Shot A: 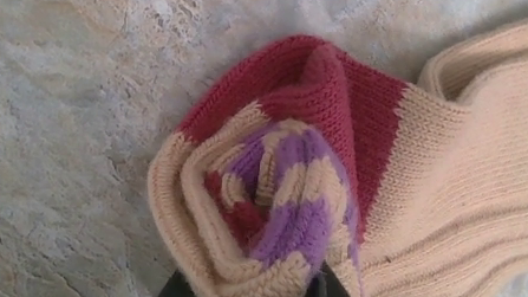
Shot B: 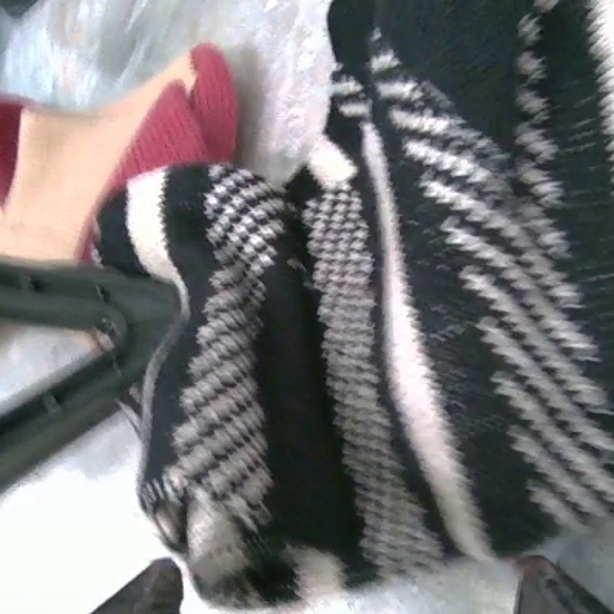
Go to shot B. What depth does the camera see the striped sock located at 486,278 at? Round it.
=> The camera is separated from the striped sock located at 486,278 by 0.09 meters.
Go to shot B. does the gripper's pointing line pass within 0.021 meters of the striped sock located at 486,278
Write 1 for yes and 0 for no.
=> 0
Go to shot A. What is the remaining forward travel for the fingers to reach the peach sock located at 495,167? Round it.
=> For the fingertips to be even with the peach sock located at 495,167, the arm must advance 0.04 meters.
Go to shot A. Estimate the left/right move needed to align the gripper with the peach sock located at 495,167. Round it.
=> For the fingers to line up with the peach sock located at 495,167, the hand should shift 0.07 meters right.
